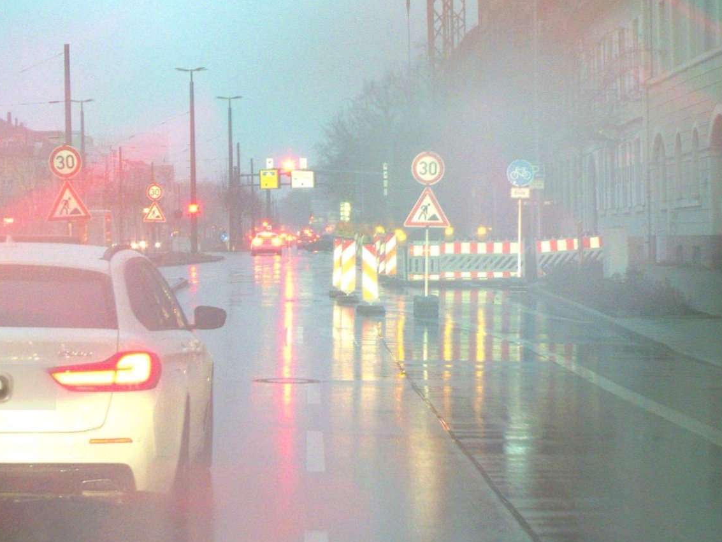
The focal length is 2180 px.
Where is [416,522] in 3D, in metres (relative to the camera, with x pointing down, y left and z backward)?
(4.53, -1.00, -39.68)

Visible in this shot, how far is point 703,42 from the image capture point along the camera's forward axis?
56.8 meters

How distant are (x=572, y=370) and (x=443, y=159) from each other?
419 inches

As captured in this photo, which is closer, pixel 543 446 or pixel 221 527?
pixel 221 527

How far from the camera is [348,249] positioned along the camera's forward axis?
47385 mm

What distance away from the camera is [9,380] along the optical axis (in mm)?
9603

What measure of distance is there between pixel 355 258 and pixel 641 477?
26.4ft

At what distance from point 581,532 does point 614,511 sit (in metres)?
9.49

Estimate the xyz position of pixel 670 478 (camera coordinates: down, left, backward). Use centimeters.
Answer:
(455, -682, -4851)

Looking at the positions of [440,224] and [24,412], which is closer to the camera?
[24,412]

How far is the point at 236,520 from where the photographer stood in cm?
961

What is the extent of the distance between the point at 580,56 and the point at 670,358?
273 inches

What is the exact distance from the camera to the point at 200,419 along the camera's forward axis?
1073 cm

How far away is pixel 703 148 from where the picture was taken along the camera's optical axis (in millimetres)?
56688

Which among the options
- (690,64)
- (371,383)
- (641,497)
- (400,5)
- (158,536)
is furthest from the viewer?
(690,64)

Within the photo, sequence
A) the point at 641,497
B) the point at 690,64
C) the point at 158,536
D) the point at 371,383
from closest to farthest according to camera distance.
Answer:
the point at 158,536, the point at 371,383, the point at 641,497, the point at 690,64

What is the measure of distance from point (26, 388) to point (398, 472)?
30.4 meters

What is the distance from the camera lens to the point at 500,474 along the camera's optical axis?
4914 centimetres

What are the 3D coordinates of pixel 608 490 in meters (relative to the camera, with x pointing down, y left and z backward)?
(4.84, -5.49, -48.79)

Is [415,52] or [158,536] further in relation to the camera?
[415,52]

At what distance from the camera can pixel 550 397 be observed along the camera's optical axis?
4922 cm

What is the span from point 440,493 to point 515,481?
375 inches

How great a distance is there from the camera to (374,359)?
44.8 m
